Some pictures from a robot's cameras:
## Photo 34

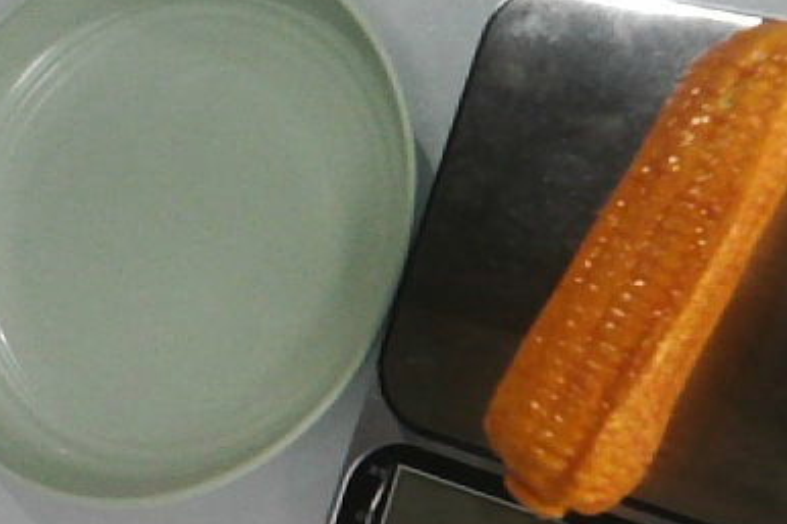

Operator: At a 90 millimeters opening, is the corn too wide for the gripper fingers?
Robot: no
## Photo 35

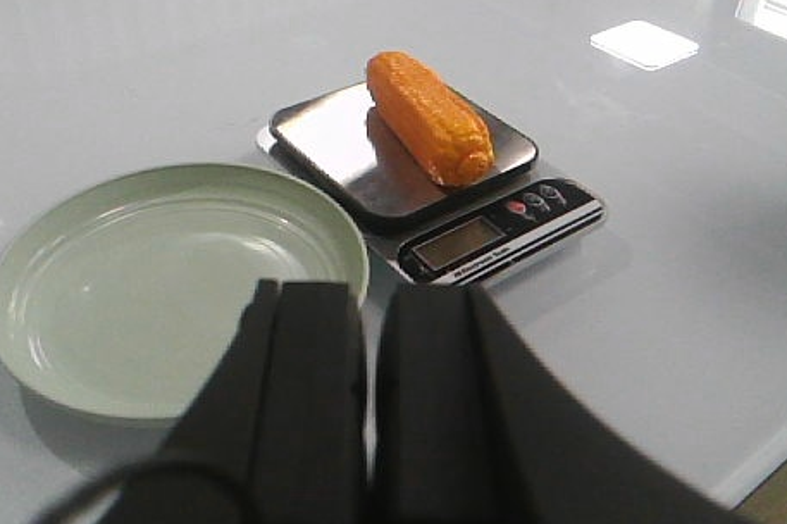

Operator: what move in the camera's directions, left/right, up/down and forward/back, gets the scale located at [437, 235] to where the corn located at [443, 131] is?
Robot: right 3 millimeters, up 60 millimeters and back 2 millimeters
